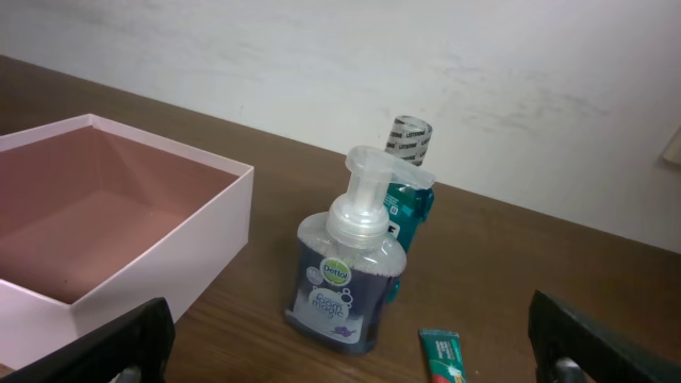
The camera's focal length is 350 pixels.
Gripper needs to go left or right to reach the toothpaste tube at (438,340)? Right
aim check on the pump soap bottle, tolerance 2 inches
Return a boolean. False
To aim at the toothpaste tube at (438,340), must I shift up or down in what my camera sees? Down
